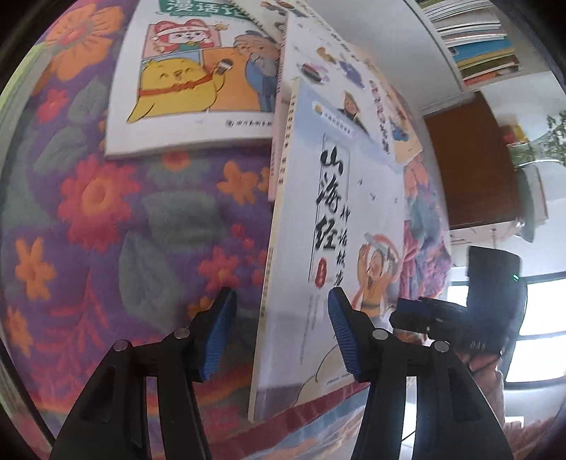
**Question:** Does the camera see the pale blue book @ column 318, row 212 from a shorter distance than the white book @ column 336, row 67? Reply YES or NO.
**Answer:** YES

**Question:** Identify the one closer to the camera: the point at column 441, row 121 or the point at column 257, row 340.
**Answer:** The point at column 257, row 340

**Question:** Which is the more distant of the point at column 414, row 356 and the point at column 334, row 313?
**Answer:** The point at column 334, row 313

**Question:** dist the point at column 441, row 121 to the white book @ column 336, row 67?
**Answer:** 21.5 inches

**Question:** Calculate the distance from the point at column 105, row 262 to the pale blue book @ column 318, row 212.
**Answer:** 4.9 inches

**Question:** Length of the straight line joining the point at column 201, row 312 and the point at column 334, row 313?
**Answer:** 2.5 inches

**Question:** Determine the distance from the point at column 257, row 340 to the point at column 414, row 356.
**Answer:** 3.2 inches

